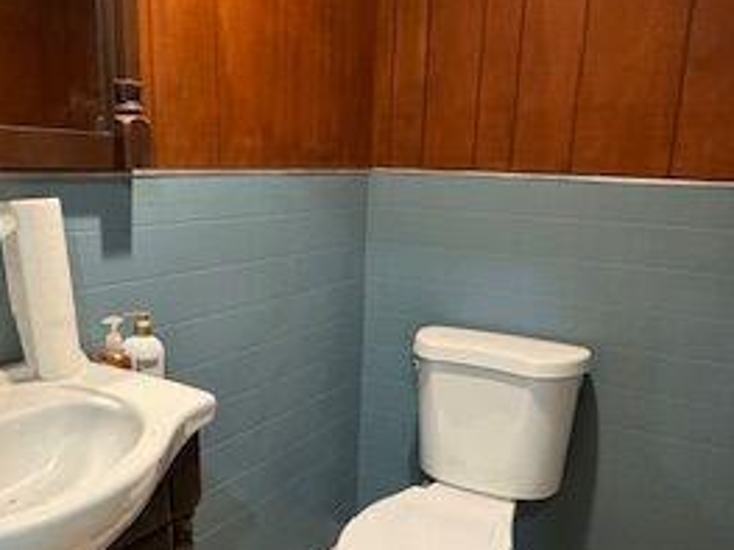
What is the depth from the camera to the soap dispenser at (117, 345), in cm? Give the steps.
Opposite edges: (109, 316), (119, 369)
Actual span across the line of sight: about 9.7 cm
Span in pixels = sqrt((119 - 109)^2 + (369 - 316)^2) = 54 px
Focal length: about 710 px
Distance = focal length * actual span / span in pixels = 710 * 9.7 / 54 = 127.5 cm
